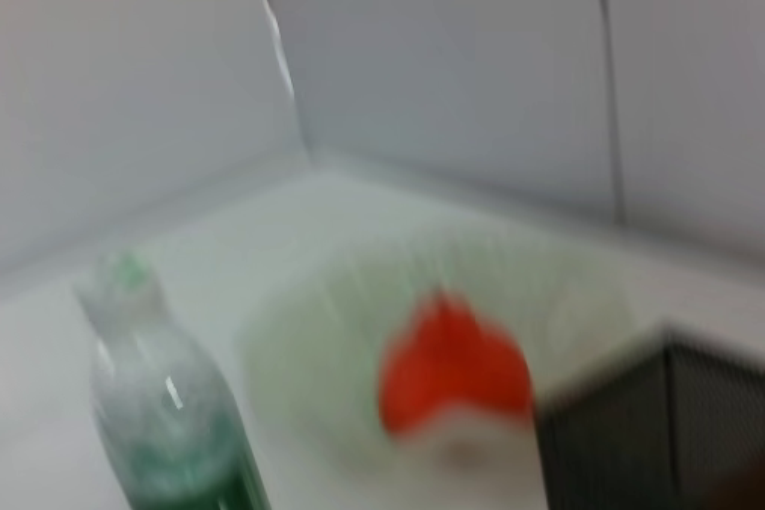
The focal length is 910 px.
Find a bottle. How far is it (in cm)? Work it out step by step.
Position in the image: (166, 411)
Edge pixels: (110, 464), (239, 412)
Apparent size = √((239 − 110)² + (464 − 412)²) = 139 px
Real size ≈ 5.9 cm
Depth = focal length × real size ÷ apparent size = 910 × 5.9 ÷ 139 = 38.6 cm
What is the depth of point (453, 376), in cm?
46.6
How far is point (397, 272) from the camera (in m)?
0.598
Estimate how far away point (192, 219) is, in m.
0.947
